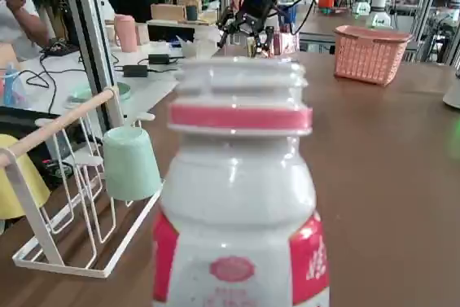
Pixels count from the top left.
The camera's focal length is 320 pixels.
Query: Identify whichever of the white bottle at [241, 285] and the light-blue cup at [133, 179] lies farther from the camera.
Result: the light-blue cup
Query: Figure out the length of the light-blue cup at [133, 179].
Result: about 4.0 inches
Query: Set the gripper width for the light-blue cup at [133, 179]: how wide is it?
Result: about 2.5 inches
